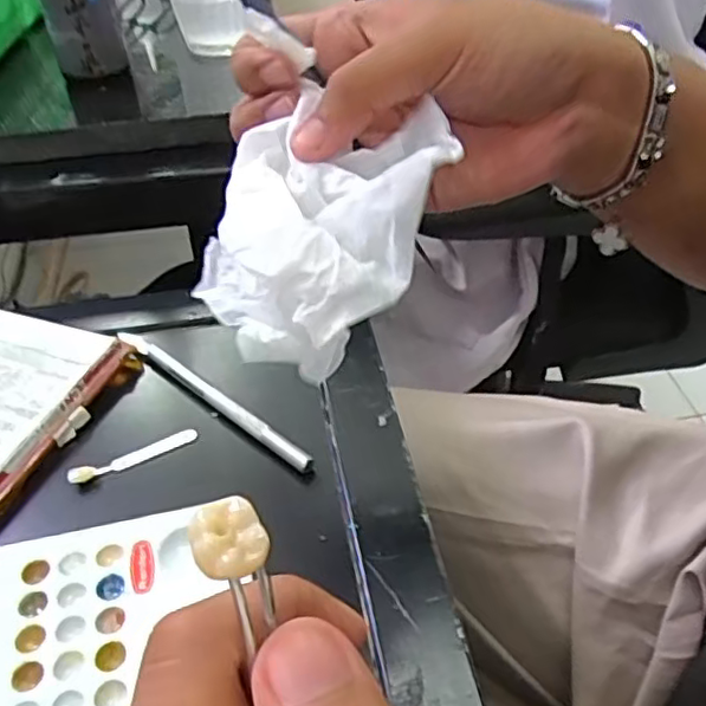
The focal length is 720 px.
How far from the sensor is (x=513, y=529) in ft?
1.274

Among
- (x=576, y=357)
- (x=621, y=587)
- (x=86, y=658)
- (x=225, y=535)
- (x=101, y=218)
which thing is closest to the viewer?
(x=225, y=535)

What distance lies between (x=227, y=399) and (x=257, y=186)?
0.129 m

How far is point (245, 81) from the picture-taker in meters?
0.247

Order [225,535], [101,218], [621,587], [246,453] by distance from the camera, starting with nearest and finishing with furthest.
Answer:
[225,535], [246,453], [621,587], [101,218]

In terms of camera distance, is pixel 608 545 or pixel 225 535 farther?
pixel 608 545

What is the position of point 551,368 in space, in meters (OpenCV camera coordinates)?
(0.218, 0.017, 0.782)

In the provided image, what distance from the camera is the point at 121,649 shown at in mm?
239

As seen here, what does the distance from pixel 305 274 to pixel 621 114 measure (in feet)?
0.433

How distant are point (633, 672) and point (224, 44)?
0.465 meters

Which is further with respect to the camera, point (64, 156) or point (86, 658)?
point (64, 156)

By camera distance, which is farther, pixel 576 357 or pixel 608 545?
pixel 576 357

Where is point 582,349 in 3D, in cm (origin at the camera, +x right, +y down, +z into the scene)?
(25.1, -0.4, 77.8)

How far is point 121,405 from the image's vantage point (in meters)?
0.347

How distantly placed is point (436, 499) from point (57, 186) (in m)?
0.276

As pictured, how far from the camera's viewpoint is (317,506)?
0.319 metres

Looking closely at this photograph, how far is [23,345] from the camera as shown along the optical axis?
355 mm

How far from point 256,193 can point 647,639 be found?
30.0cm

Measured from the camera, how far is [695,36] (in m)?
0.583

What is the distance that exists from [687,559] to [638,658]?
58 millimetres

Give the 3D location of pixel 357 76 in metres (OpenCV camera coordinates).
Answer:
(0.001, -0.083, 0.220)

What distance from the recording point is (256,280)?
8.08 inches

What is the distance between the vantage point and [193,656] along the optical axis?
0.101 m
